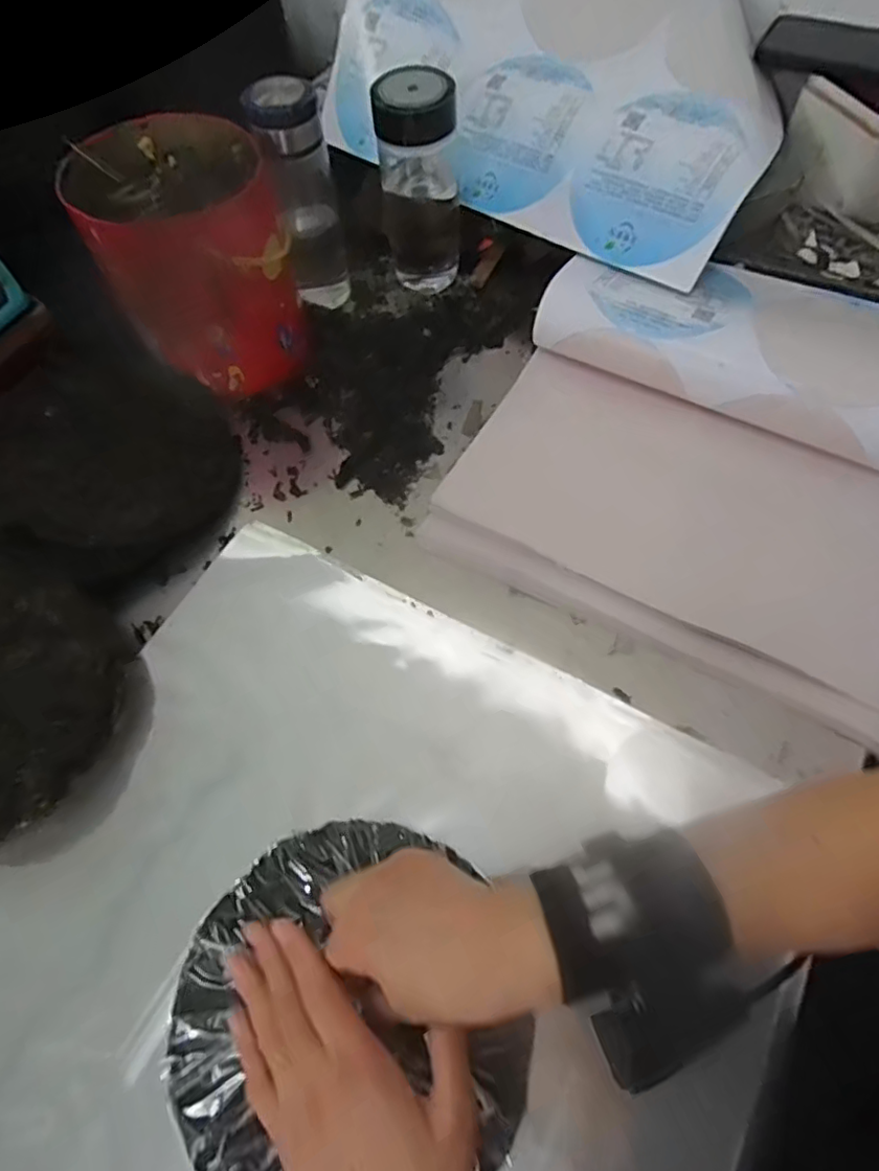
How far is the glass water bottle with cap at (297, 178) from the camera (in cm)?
59.1
